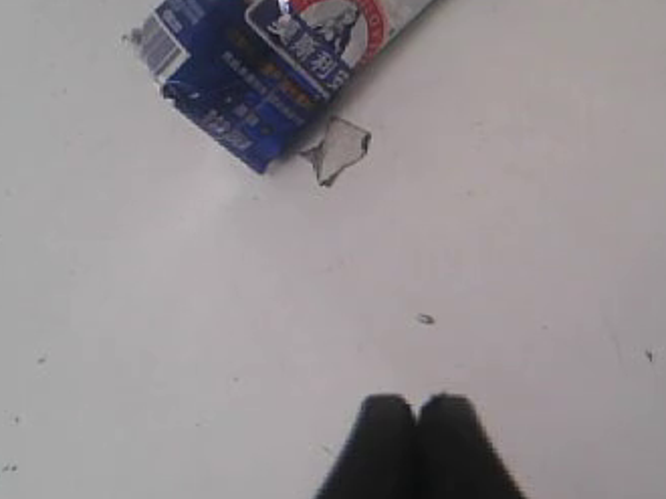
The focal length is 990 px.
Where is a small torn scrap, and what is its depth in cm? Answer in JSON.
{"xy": [346, 146], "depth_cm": 28.7}
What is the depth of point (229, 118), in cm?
27.2
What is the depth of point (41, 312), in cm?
32.2
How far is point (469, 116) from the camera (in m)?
0.27
